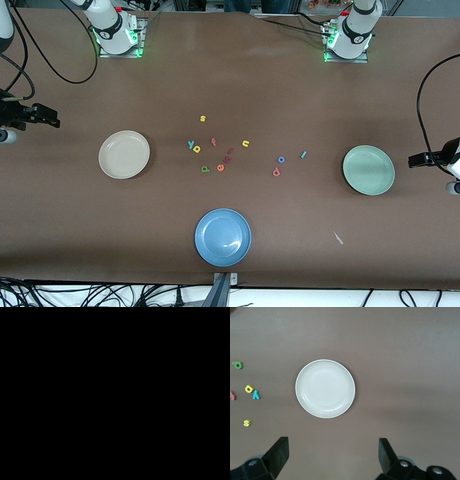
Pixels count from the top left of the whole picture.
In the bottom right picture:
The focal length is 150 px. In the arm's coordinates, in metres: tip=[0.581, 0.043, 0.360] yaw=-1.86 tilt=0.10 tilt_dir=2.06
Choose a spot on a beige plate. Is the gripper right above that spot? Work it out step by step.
Beige plate: pixel (325, 388)
Spot straight below the gripper: (348, 383)
Offset right in the picture ≈ -0.080 m
Offset up in the picture ≈ -0.022 m
Picture right, in the arm's axes = (cos(yaw), sin(yaw)) = (cos(-1.86), sin(-1.86)) = (-0.285, -0.958)
Picture up, in the arm's axes = (-sin(yaw), cos(yaw)) = (0.958, -0.285)
Move = offset right × picture right + offset up × picture up = -0.080 × (-0.285, -0.958) + (-0.022) × (0.958, -0.285) = (0.002, 0.083) m
New position = tip + move = (0.581, 0.043) + (0.002, 0.083) = (0.583, 0.126) m
Length of the move = √(0.002² + 0.083²) = 0.083 m
Lined up (within 0.02 m)? 0.083 ≥ 0.02, so no
